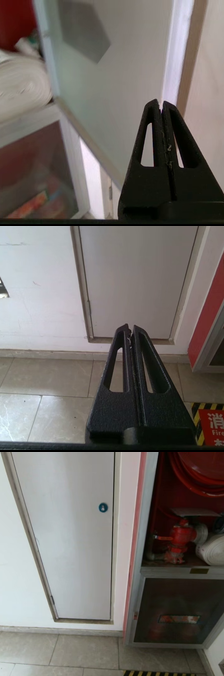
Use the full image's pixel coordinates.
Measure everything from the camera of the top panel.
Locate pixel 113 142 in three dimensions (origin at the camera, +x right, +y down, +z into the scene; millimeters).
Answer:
(5, 75, 512)

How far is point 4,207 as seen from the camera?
2.829 feet

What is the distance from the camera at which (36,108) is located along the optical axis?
0.807 m

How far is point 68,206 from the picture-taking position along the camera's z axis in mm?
1144

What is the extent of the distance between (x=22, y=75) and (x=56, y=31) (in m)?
0.210

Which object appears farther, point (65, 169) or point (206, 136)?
point (65, 169)

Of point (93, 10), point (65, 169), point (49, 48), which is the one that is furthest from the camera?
point (65, 169)

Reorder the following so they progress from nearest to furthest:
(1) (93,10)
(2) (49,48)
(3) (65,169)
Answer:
(1) (93,10)
(2) (49,48)
(3) (65,169)

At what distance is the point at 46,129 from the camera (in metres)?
0.848

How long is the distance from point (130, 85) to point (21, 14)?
614 millimetres

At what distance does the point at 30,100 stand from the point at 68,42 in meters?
0.319

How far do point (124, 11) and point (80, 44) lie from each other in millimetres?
195

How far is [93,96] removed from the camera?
0.540m

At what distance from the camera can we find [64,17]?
0.535 m

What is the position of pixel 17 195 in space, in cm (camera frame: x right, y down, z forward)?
(-37.7, 33.6, 87.8)

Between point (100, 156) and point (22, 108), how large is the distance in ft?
1.234

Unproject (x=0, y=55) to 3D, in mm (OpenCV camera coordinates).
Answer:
(-343, -178, 688)

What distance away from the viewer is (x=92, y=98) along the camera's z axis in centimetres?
54.4

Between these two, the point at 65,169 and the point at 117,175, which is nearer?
the point at 117,175

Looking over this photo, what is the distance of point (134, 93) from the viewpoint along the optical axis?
15.05 inches

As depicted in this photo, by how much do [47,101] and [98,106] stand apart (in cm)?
35.9

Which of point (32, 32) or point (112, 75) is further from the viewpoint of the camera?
point (32, 32)

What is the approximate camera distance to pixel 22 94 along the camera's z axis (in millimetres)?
756
